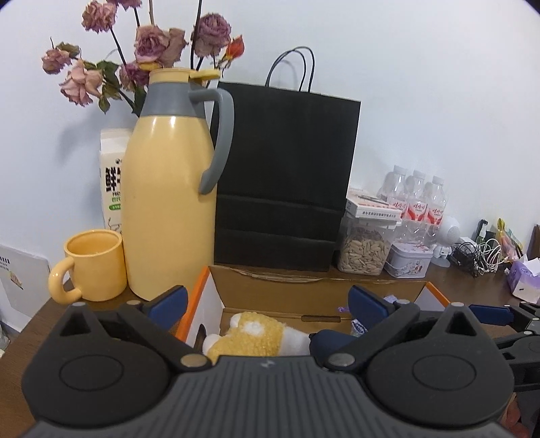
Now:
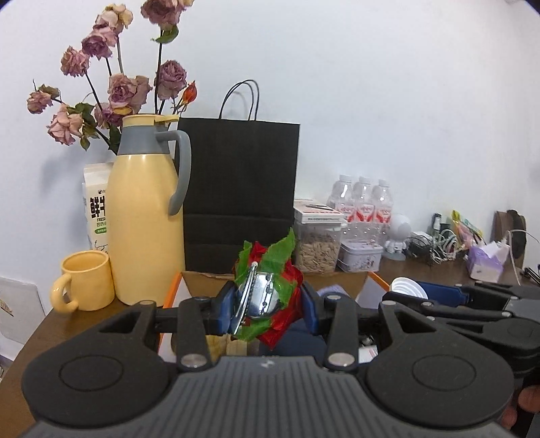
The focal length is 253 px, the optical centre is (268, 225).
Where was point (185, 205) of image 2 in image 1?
[220, 183]
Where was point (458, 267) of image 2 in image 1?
[497, 280]
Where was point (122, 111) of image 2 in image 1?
[150, 66]
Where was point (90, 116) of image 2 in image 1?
[114, 76]
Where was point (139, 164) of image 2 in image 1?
[166, 128]
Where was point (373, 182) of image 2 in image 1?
[427, 177]
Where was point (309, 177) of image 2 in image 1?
[361, 164]
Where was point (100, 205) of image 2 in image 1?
[116, 176]
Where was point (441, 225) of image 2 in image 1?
[487, 233]
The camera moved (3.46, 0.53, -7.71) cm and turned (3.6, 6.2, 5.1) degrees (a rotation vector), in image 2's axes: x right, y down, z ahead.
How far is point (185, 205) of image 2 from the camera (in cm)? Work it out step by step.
Match in image 1: (220, 183)
Lens distortion: small
Corrected for the turn = (220, 183) rotated by (-3.6, -6.2, -5.1) degrees = (189, 204)
Disparity in x = 189 - 185 = 4 px, too small to triangulate
Depth: about 50.3 cm
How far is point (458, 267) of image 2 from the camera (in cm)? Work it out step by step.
Match in image 1: (497, 280)
Lens distortion: too large to triangulate
Depth: about 62.5 cm
